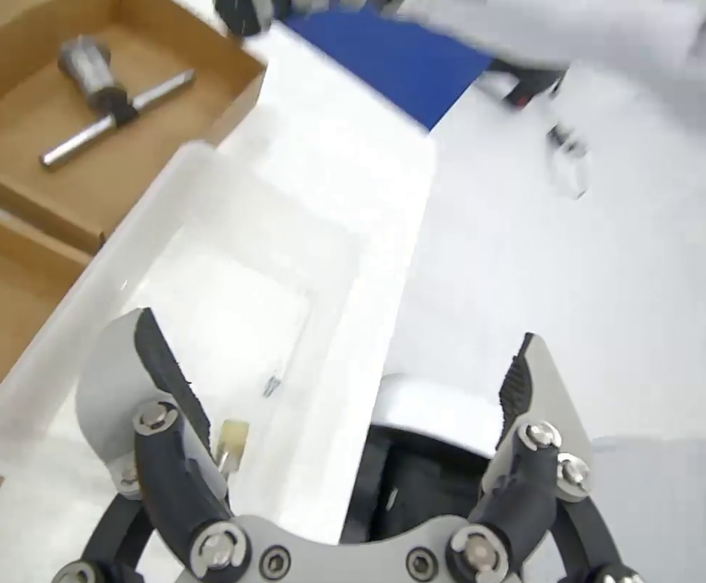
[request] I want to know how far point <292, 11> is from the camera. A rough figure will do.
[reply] 0.32 metres
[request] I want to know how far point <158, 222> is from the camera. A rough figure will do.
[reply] 0.33 metres
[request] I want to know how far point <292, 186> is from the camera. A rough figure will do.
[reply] 0.49 metres
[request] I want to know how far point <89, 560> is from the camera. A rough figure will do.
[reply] 0.07 metres
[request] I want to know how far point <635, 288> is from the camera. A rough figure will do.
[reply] 2.16 metres
